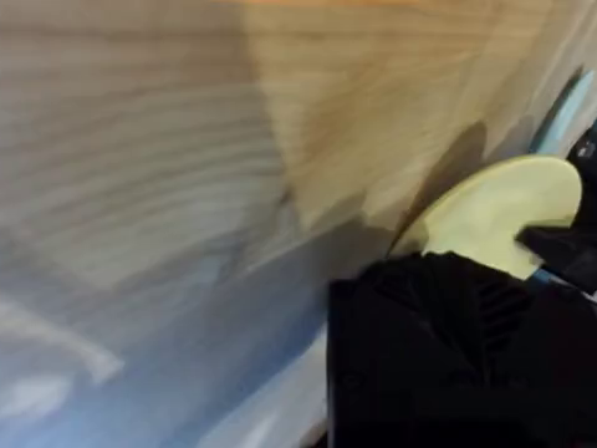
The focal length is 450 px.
Is distance camera to the spot at pixel (44, 305) smaller than 3 centimeters?
=> No.
Which object has the greater depth, the spot at pixel (224, 360) or the spot at pixel (75, 245)?
=> The spot at pixel (224, 360).
Looking at this photo, what's the depth of the spot at pixel (506, 45)?
=> 18.2 centimeters.
Can you measure the spot at pixel (506, 45) to the spot at pixel (44, 305)?
=> 18.8 centimeters.
